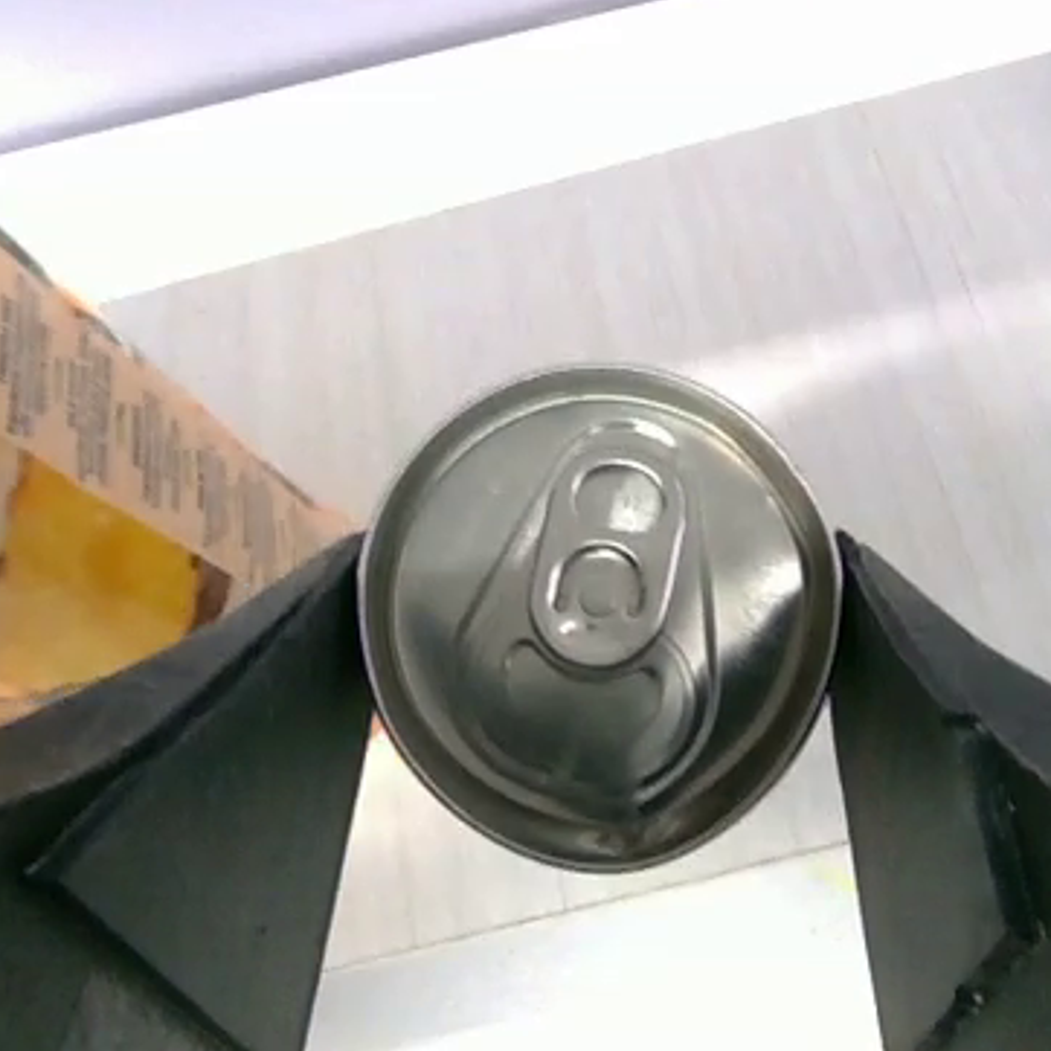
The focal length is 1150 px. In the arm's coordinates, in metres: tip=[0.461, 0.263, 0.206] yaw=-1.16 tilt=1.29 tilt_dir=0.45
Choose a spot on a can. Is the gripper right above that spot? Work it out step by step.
Can: pixel (599, 585)
Going straight down, the gripper lands at: (604, 515)
Error right in the picture ≈ 0.004 m
Error up in the picture ≈ -0.014 m
Picture right, in the arm's axes = (cos(yaw), sin(yaw)) = (cos(-1.16), sin(-1.16)) = (0.399, -0.917)
Picture up, in the arm's axes = (-sin(yaw), cos(yaw)) = (0.917, 0.399)
Move = error right · picture right + error up · picture up = 0.004 · (0.399, -0.917) + (-0.014) · (0.917, 0.399) = (-0.011, -0.009) m
New position = tip + move = (0.461, 0.263) + (-0.011, -0.009) = (0.450, 0.254) m
Length of the move = √((-0.011)² + (-0.009)²) = 0.014 m
Lined up (within 0.02 m)? 0.014 < 0.02, so yes
